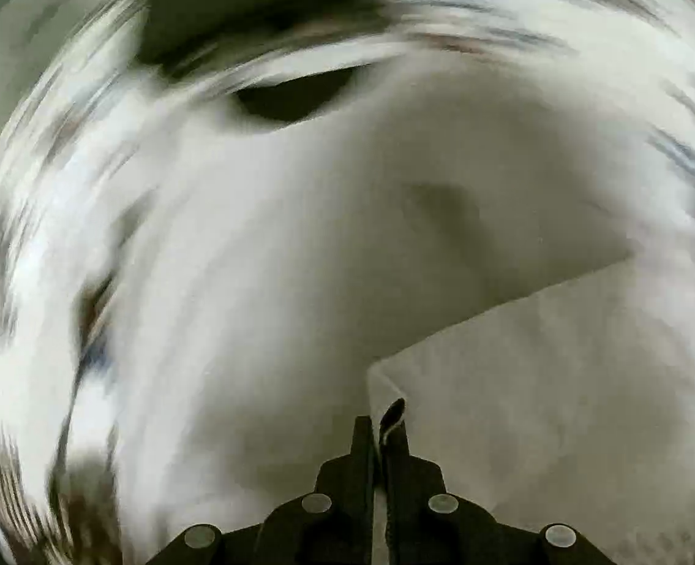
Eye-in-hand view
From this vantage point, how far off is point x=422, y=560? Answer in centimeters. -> 5.8 cm.
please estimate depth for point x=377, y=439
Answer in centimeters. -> 9.9 cm.
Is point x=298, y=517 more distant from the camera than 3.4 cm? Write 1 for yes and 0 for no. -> 1
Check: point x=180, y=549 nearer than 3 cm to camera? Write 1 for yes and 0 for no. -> 0
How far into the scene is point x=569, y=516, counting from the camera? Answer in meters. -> 0.089 m.
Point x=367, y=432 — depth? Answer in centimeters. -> 9.8 cm.
